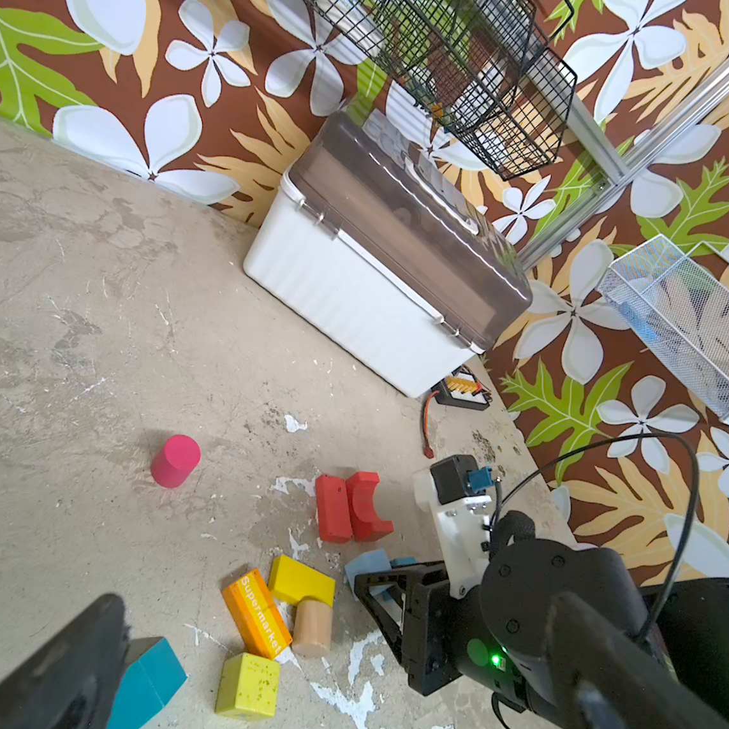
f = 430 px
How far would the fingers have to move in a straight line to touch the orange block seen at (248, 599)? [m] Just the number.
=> 0.262
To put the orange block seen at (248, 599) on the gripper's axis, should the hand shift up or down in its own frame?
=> down
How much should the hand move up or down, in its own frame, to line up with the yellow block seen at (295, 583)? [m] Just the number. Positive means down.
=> 0.214
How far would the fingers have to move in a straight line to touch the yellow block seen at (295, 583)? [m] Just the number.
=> 0.285
